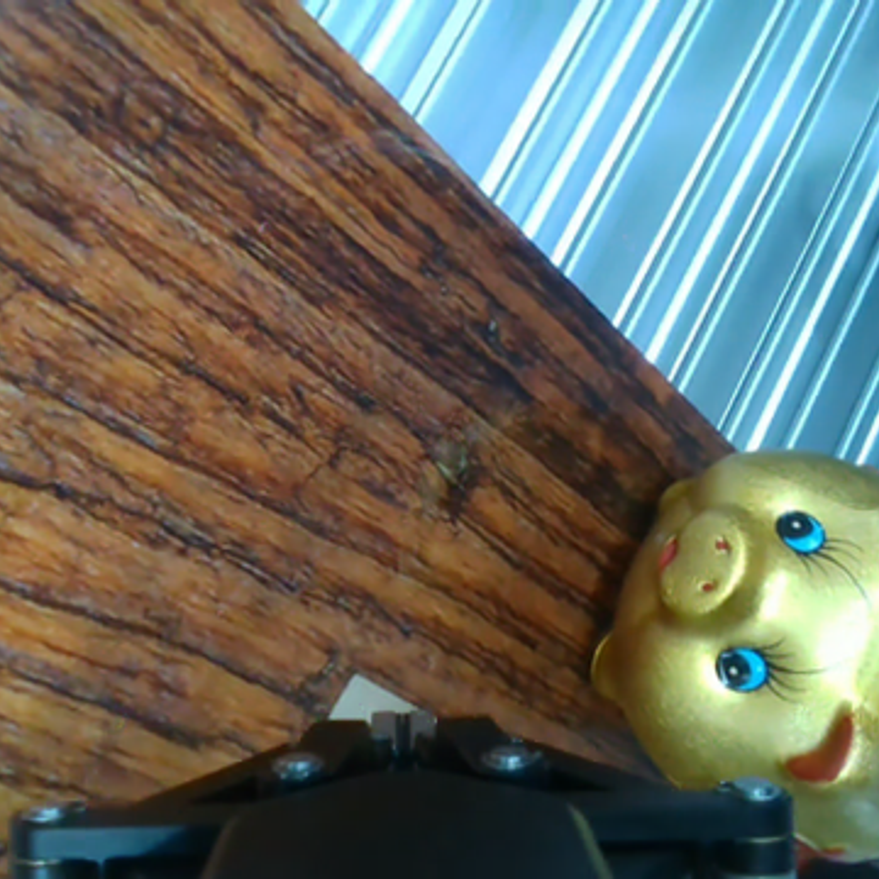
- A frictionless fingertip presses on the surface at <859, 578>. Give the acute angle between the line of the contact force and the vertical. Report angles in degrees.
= 59
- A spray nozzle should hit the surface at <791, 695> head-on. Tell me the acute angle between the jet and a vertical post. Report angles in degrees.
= 66
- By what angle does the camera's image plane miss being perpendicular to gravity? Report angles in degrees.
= 42
